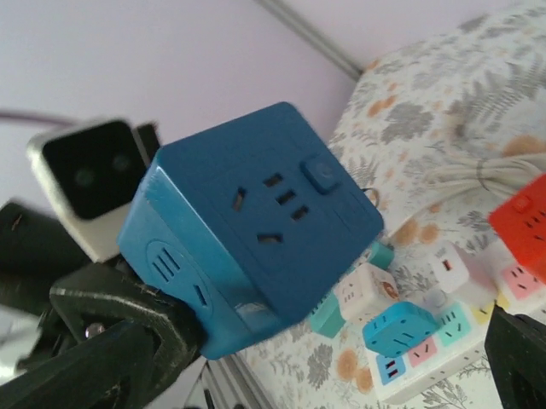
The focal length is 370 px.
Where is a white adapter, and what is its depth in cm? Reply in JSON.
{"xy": [464, 280], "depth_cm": 31.2}
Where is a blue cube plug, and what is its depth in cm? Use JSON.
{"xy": [252, 221], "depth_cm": 9.8}
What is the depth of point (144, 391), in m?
0.094
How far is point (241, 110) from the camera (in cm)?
78.9
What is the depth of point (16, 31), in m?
0.598
